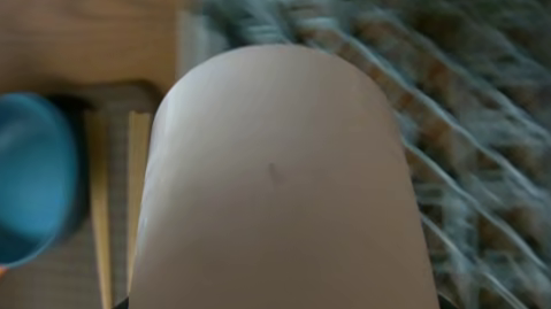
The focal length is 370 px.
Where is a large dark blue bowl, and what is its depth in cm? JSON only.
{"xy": [18, 184], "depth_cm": 48.6}
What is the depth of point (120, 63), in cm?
45.0
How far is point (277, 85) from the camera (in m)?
0.09
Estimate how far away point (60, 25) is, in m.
0.48
